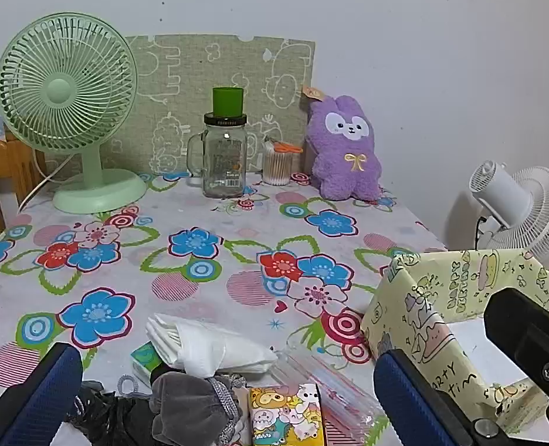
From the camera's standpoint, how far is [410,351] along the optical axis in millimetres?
248

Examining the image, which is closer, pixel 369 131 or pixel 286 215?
pixel 286 215

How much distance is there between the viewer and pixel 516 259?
330 millimetres

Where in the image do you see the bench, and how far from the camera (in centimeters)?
[165, 269], 41.6 centimeters

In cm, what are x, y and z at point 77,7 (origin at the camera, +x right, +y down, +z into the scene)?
(-35.7, -42.3, 52.6)

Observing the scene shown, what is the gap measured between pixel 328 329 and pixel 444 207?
2.299 feet

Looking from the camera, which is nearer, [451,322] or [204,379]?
[204,379]

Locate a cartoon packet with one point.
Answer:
[288, 424]

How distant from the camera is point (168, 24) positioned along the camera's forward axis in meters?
0.589

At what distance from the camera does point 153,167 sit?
0.708 m

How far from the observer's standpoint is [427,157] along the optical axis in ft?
2.707

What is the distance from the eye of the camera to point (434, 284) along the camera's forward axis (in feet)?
1.027

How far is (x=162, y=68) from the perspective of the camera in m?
0.626

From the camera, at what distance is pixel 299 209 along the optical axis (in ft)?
1.983

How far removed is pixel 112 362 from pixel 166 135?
1.676ft

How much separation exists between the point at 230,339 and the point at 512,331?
0.194 meters

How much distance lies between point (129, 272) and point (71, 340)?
0.122m

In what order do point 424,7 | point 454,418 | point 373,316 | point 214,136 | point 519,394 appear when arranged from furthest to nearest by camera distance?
point 424,7 > point 214,136 > point 373,316 > point 519,394 > point 454,418

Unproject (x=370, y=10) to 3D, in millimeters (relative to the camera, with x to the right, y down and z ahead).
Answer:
(215, -445, 646)
